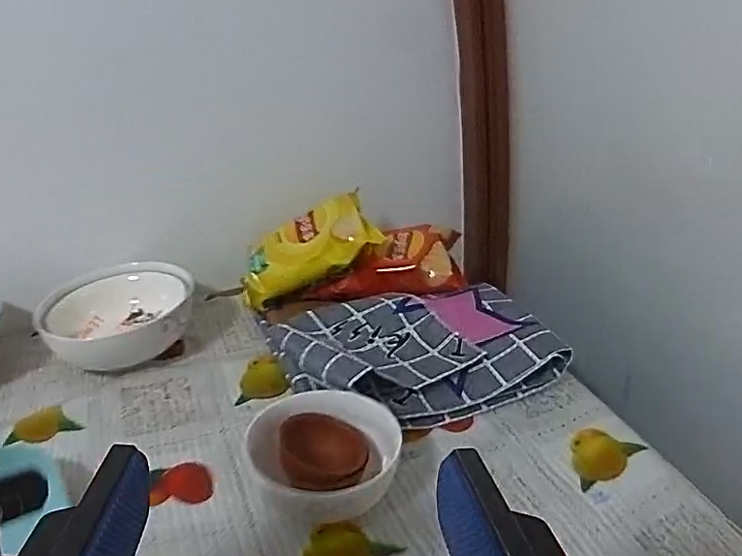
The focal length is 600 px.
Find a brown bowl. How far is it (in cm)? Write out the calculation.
Location: (322, 452)
Opposite edges: (278, 451), (369, 451)
Size in the image = 369 - 278 = 91 px
True size: about 7.3 cm
Distance from the camera = focal length * true size / size in the image = 600 * 7.3 / 91 = 48.1 cm
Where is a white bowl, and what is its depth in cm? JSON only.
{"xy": [306, 505], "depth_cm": 41.0}
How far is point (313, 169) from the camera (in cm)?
80.6
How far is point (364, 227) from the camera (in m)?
0.69
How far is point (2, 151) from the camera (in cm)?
67.8
